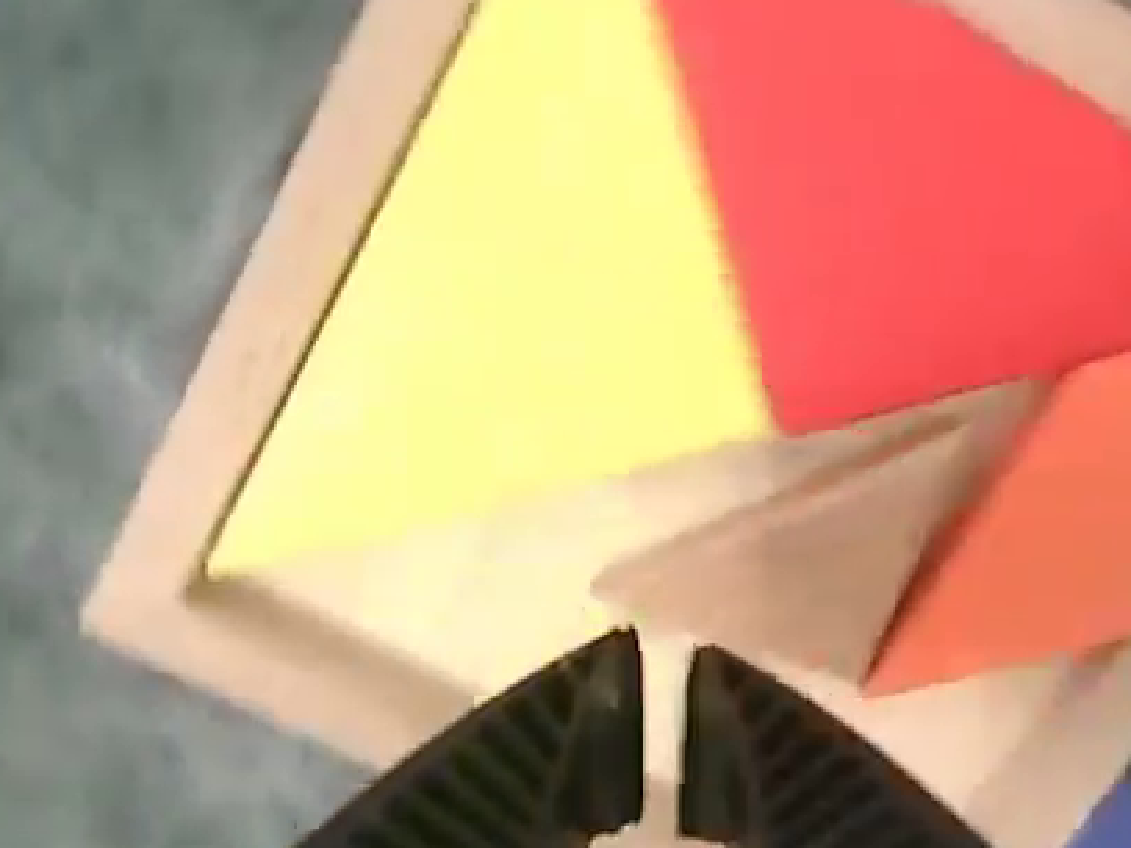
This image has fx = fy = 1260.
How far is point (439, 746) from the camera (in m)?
0.106
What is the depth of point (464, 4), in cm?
13.5
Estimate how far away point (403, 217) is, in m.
0.142
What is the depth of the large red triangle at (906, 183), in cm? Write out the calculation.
Physical size ≈ 4.6 cm
Endpoints: (771, 401), (993, 43)
Size in pixels = sqrt((993 - 771)^2 + (401 - 43)^2) = 421 px
Distance from the camera = focal length * physical size / size in pixels = 1260 * 4.6 / 421 = 13.8 cm
